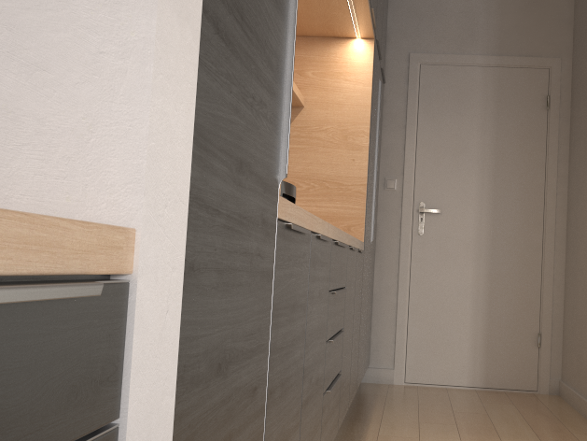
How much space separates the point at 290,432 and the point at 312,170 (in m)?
2.43

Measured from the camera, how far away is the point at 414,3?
5.35m

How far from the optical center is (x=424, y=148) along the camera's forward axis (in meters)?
5.28

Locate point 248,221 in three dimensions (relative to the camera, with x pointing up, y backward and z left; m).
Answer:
(0.00, -1.26, 0.07)

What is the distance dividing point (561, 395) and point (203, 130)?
4.51m

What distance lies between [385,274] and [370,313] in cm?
38

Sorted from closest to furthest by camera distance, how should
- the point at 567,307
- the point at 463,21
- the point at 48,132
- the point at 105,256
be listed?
the point at 105,256 < the point at 48,132 < the point at 567,307 < the point at 463,21

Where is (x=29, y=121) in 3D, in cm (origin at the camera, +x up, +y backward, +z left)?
(9, -78, 24)

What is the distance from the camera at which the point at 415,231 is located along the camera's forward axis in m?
5.26

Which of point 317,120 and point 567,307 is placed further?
point 567,307

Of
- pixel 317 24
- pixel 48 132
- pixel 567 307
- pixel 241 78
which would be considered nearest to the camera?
pixel 48 132

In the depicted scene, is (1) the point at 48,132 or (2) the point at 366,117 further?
(2) the point at 366,117

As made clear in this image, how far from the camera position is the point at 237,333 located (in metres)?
1.22

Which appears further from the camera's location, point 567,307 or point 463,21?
point 463,21

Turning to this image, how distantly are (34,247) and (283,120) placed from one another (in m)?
0.98

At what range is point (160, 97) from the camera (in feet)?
2.61

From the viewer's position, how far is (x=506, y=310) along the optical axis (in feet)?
16.9

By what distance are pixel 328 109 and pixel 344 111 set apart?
0.27ft

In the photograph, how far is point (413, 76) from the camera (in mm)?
5315

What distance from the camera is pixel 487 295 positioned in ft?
17.0

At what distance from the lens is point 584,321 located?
445cm

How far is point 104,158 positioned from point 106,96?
0.06 metres

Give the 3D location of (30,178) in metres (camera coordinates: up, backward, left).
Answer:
(0.04, -0.78, 0.24)
